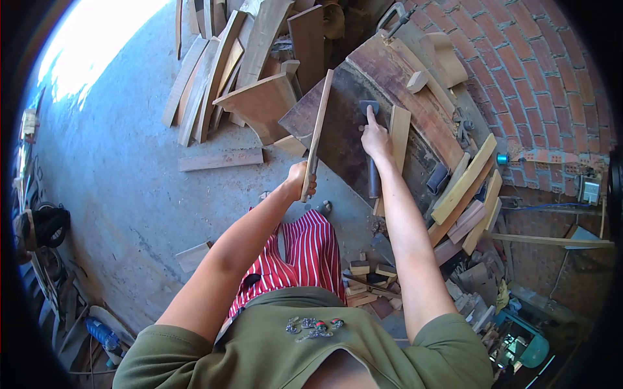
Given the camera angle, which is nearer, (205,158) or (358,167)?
(358,167)

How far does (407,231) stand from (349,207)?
1.031 meters

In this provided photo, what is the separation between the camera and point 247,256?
0.302 m

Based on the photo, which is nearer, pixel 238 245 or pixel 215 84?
pixel 238 245

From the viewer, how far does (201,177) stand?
1.073 metres

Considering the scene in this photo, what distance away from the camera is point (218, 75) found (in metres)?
0.731

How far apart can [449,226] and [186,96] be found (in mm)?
1429

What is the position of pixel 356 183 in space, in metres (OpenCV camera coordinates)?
(0.106, -0.035, 0.528)

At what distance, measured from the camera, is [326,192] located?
1252 mm

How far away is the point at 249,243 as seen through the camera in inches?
12.14

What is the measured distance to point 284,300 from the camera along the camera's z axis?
340mm

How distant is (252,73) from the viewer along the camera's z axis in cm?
71.6

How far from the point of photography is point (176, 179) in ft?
3.405

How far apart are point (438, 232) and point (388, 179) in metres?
0.371

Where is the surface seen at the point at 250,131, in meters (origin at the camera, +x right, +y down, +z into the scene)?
(-0.406, -0.390, 1.114)

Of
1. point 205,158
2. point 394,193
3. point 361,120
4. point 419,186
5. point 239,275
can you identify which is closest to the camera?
point 239,275

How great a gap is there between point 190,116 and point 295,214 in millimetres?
898

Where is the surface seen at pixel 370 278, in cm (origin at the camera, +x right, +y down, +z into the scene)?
(39.2, 61.5, 136.4)

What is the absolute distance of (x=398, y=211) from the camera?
1.115 feet

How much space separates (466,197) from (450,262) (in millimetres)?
265

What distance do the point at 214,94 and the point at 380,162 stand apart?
88.6 centimetres

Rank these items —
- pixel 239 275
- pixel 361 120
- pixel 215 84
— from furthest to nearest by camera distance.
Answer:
pixel 215 84 → pixel 361 120 → pixel 239 275

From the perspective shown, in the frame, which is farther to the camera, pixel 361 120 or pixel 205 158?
pixel 205 158
